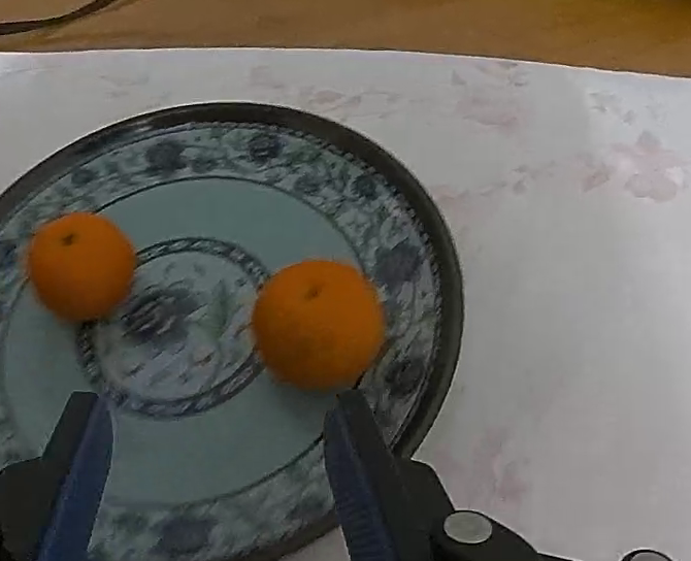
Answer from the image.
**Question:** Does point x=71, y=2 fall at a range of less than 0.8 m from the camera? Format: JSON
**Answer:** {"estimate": true}

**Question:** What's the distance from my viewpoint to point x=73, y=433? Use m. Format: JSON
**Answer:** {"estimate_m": 0.095}

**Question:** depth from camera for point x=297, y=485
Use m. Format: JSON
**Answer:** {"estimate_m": 0.161}

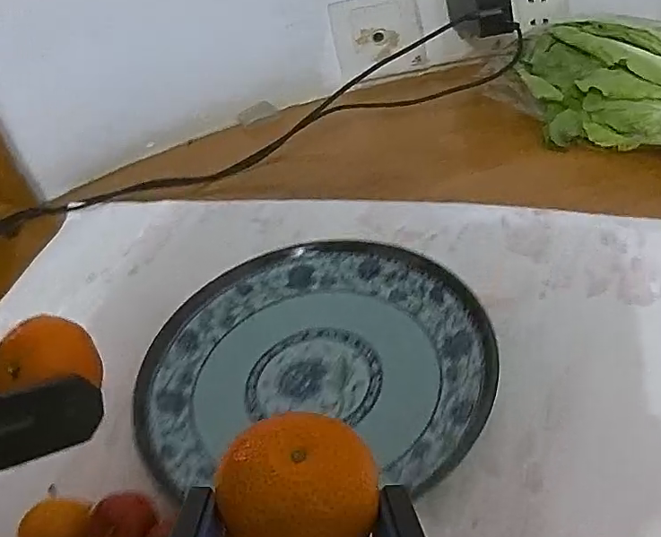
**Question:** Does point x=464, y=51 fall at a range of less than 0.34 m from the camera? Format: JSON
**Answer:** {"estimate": false}

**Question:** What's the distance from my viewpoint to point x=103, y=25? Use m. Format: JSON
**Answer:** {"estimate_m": 0.450}

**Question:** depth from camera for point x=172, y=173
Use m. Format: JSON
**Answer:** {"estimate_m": 0.494}

